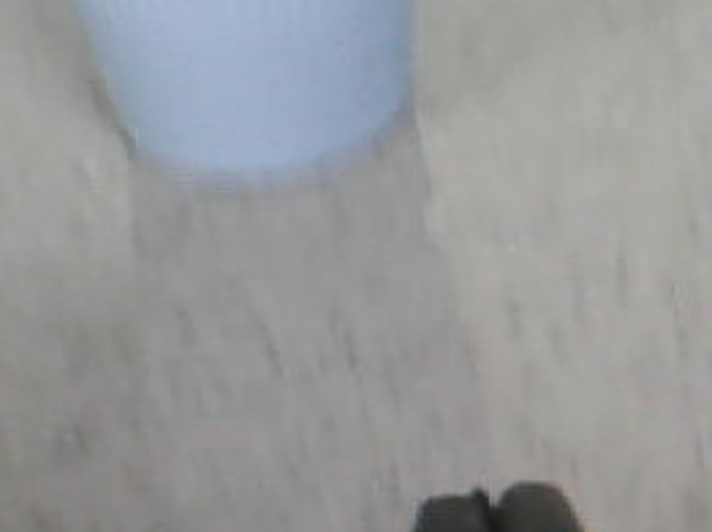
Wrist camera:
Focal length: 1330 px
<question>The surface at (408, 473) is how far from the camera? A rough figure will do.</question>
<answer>19 centimeters.</answer>
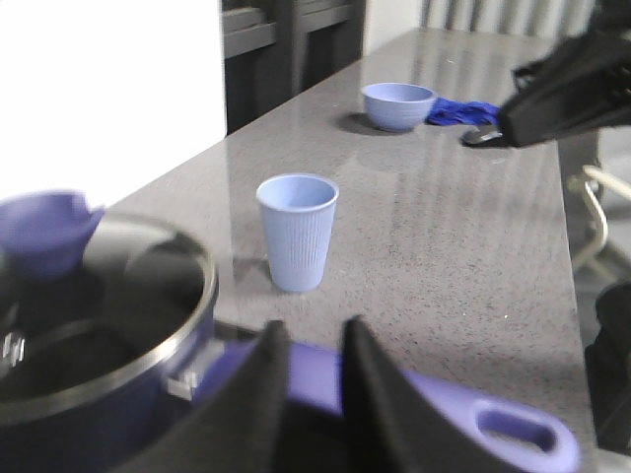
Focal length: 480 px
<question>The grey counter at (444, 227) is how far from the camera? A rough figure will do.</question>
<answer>65 centimeters.</answer>
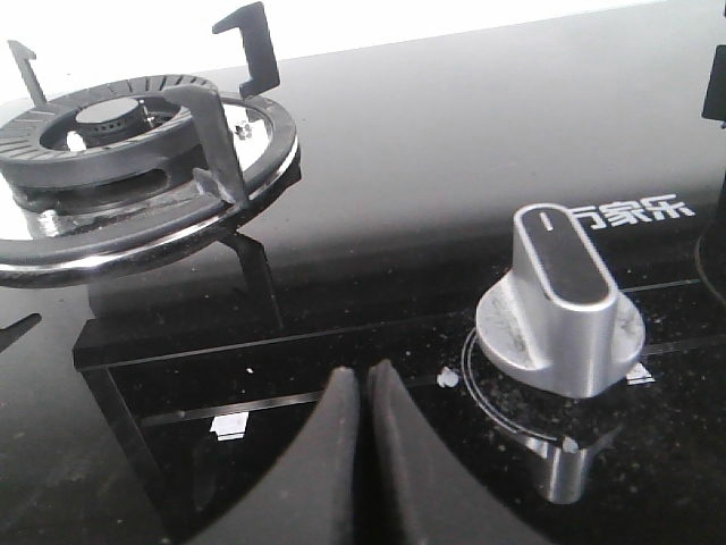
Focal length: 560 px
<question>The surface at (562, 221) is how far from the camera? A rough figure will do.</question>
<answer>15 centimeters.</answer>
